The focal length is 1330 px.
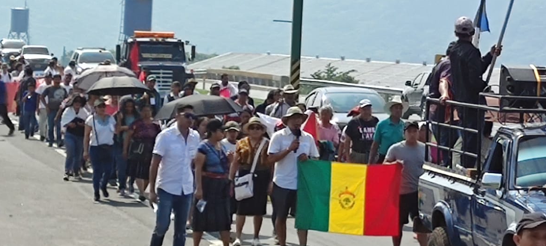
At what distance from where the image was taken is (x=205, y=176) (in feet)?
50.0

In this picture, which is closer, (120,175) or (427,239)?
(427,239)

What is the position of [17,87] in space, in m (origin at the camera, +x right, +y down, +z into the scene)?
(-6.68, -0.94, 34.83)

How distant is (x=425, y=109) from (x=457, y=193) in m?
2.42

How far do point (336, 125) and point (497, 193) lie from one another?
366 inches

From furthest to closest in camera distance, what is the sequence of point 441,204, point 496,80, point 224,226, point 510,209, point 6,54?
point 6,54 → point 496,80 → point 224,226 → point 441,204 → point 510,209

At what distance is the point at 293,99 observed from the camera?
22857 mm

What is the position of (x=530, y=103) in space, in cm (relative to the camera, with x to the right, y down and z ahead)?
(247, -19, 1273)

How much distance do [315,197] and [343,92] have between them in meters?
13.7

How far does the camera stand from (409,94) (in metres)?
42.6

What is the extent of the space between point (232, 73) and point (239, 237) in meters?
43.0

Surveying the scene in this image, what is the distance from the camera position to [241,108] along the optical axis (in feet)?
69.0

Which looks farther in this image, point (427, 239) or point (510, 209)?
point (427, 239)

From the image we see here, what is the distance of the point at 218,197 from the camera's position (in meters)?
15.4

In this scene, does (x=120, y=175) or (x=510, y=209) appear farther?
(x=120, y=175)

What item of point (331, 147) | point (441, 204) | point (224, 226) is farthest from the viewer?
point (331, 147)

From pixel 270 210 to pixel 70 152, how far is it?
450 centimetres

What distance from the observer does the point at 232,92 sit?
95.8 ft

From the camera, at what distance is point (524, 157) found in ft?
38.4

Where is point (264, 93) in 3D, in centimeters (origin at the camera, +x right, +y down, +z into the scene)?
(-31, -109, 4869)

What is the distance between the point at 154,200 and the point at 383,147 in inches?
162

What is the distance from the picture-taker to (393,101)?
18379 mm

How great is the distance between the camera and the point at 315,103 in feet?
96.7
